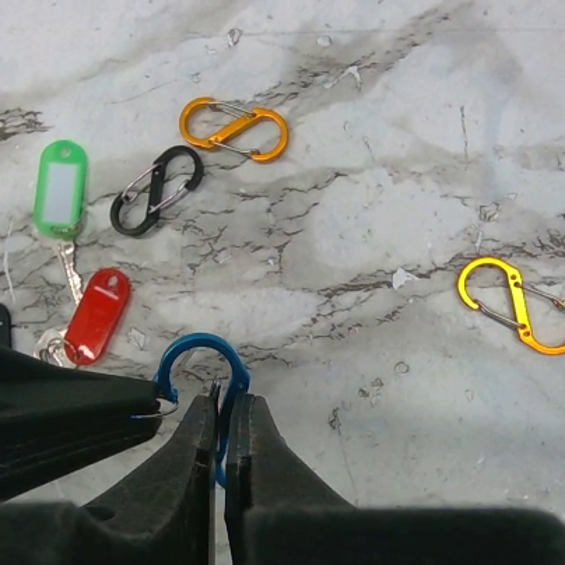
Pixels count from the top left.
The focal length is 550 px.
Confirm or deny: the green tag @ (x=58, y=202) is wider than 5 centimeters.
nope
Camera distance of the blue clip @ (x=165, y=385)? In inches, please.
roughly 6.1 inches
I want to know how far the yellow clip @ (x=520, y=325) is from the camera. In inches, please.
roughly 8.5 inches
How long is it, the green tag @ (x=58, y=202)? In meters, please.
roughly 0.049 meters
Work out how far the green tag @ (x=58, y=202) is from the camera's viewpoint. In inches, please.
roughly 10.4 inches
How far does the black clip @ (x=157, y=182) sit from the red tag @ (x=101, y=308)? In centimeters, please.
roughly 6.4 centimeters
